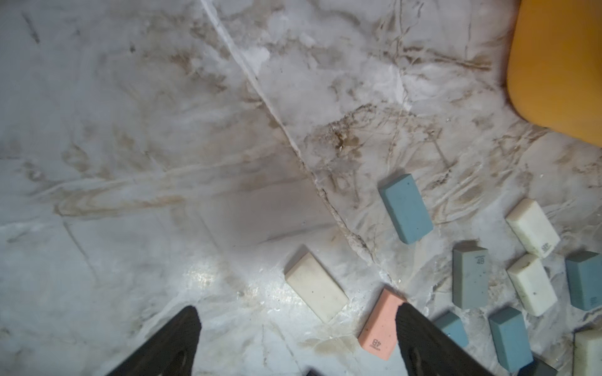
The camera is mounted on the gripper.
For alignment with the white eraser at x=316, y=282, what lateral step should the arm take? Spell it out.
right: fourteen millimetres

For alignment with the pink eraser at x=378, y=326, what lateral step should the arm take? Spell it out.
right: sixty-one millimetres

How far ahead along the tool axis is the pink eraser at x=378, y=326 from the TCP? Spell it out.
thirty-eight millimetres

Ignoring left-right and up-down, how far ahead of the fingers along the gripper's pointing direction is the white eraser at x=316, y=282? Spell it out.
fifty-three millimetres

